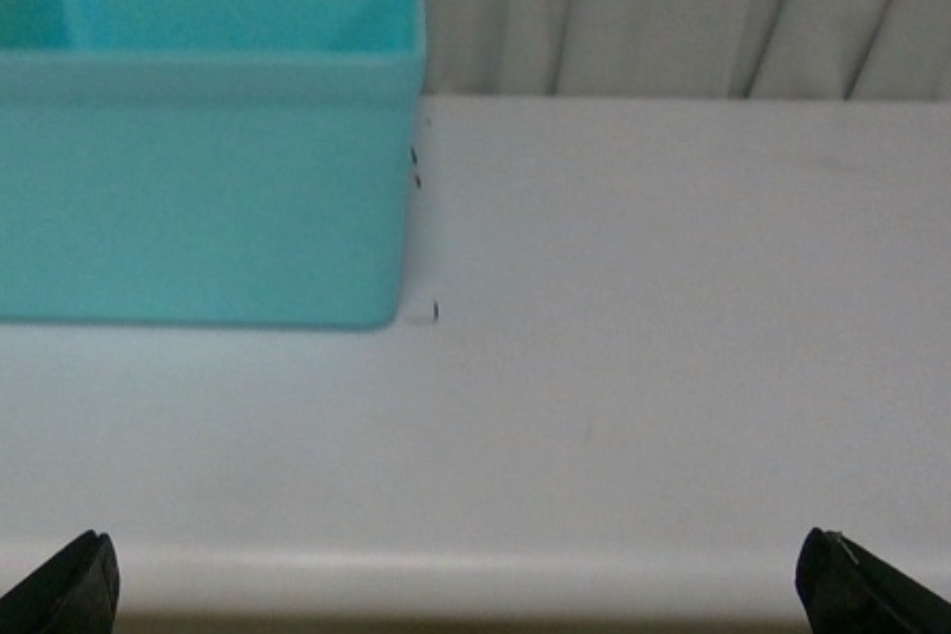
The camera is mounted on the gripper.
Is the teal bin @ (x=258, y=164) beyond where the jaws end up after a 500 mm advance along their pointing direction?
no
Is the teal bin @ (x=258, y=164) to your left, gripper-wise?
yes
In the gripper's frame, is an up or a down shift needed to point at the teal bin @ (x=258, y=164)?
down
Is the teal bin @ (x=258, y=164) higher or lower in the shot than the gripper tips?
higher
